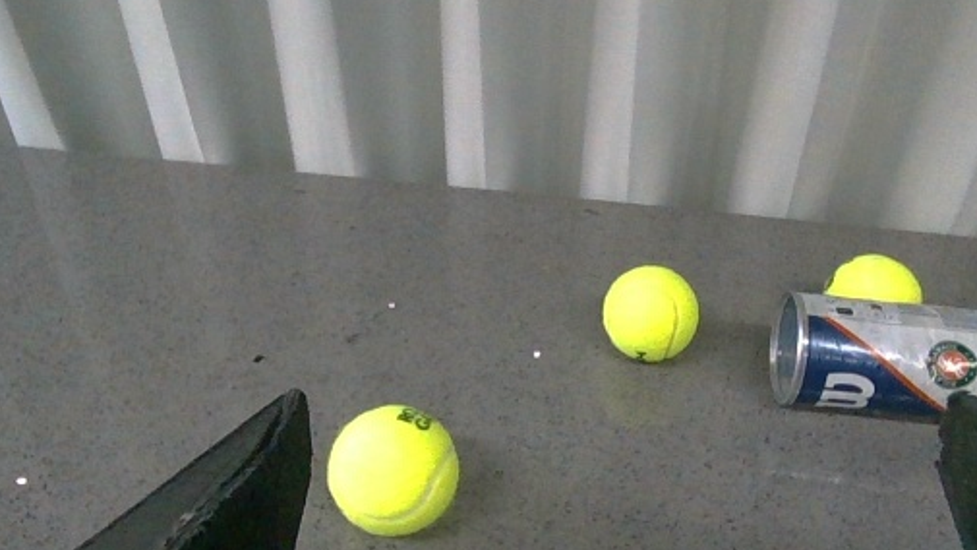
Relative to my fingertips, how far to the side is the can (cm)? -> right 18.6
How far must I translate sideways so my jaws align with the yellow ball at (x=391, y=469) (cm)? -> left 8.5
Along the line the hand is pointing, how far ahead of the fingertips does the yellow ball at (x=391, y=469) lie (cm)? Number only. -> 19.7
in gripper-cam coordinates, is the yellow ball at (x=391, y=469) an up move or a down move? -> down
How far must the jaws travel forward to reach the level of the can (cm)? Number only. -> 30.2
